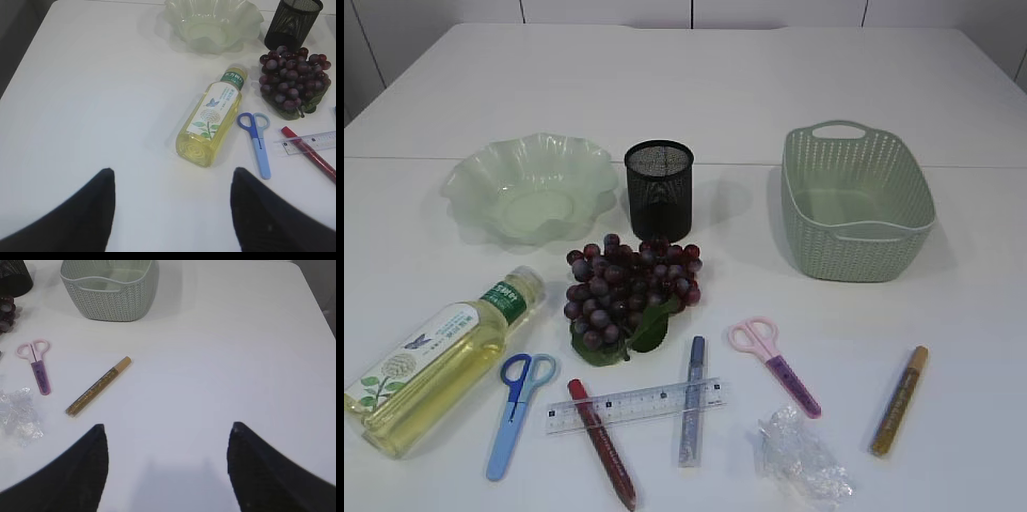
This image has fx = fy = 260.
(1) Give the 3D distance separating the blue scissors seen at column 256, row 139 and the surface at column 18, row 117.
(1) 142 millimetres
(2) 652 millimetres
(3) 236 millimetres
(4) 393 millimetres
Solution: 4
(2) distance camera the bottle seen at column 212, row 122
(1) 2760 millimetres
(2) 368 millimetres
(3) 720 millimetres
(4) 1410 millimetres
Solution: 2
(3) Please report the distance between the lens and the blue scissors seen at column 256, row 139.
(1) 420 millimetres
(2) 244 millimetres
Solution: 1
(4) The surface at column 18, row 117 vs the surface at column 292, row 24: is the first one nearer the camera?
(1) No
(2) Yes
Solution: 2
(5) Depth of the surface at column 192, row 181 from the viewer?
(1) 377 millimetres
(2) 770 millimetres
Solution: 1
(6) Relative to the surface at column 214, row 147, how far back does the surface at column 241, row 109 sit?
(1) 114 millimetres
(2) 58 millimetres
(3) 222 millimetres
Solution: 1
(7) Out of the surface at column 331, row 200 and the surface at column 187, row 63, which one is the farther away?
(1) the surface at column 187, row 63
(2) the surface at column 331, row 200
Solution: 1
